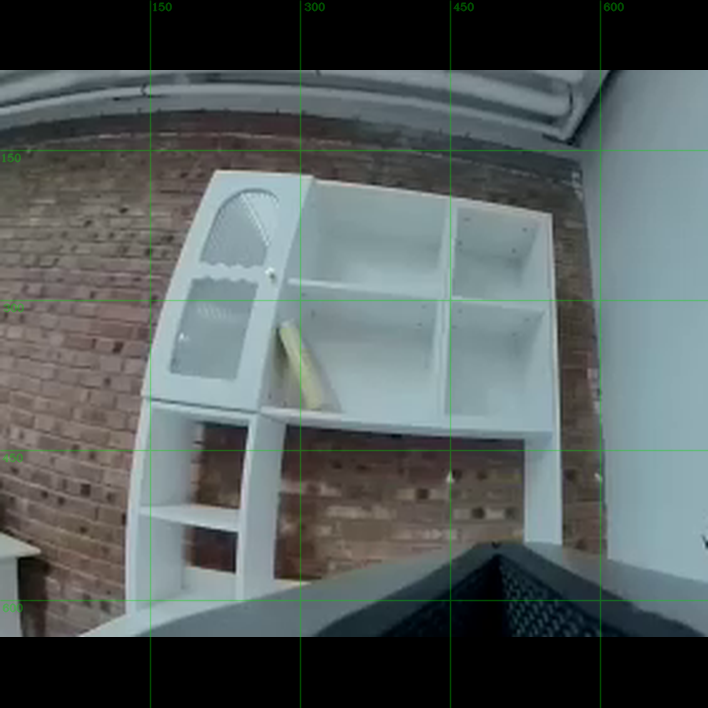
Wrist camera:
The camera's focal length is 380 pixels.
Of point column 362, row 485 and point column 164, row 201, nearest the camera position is point column 362, row 485.
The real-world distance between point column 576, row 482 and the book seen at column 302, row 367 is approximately 0.919 meters.
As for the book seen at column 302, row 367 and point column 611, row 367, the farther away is point column 611, row 367.
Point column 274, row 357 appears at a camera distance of 0.961 meters.
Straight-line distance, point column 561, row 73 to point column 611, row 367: 1.095 meters.
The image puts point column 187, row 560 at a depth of 1.098 meters.
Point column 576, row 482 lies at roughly 1.049 meters from the camera.
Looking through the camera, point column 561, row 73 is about 1.020 meters away.
